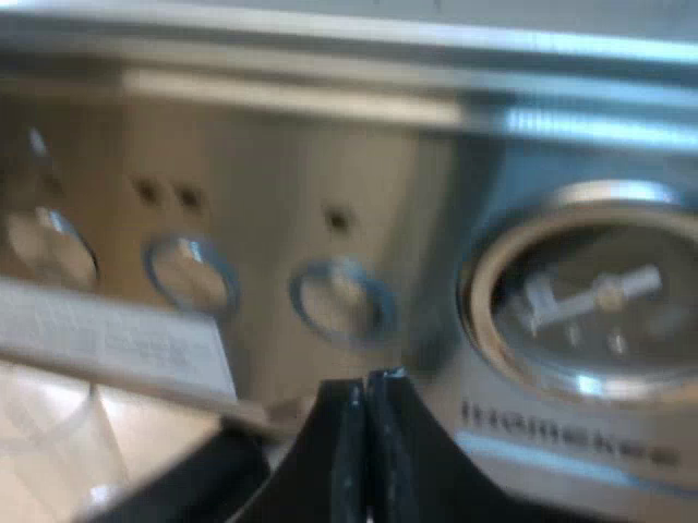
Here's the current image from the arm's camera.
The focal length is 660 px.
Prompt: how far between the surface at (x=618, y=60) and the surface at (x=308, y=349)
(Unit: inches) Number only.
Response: 3.0

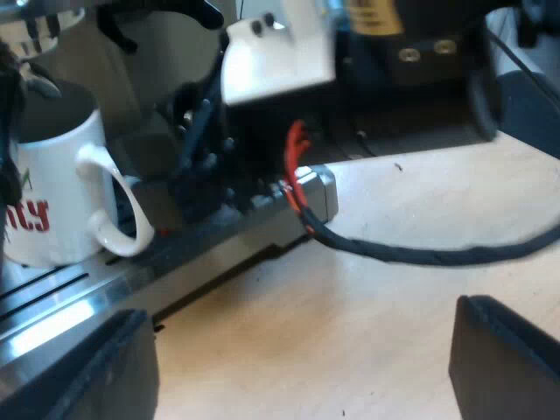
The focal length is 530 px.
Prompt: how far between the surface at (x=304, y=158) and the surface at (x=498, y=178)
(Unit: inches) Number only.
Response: 16.2

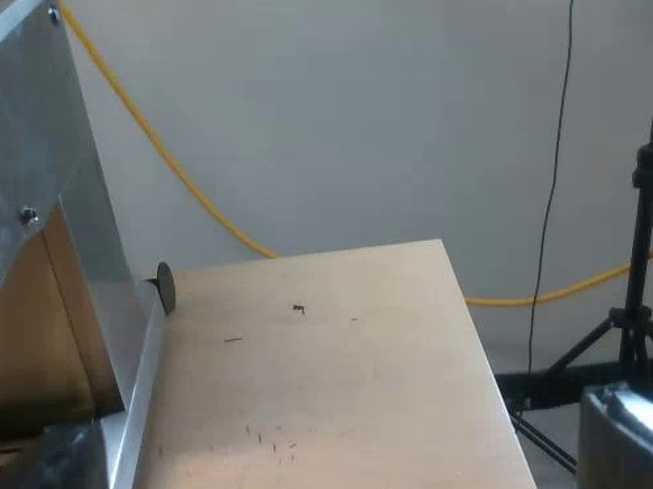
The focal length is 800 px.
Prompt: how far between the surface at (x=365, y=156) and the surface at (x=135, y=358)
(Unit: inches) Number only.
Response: 28.6

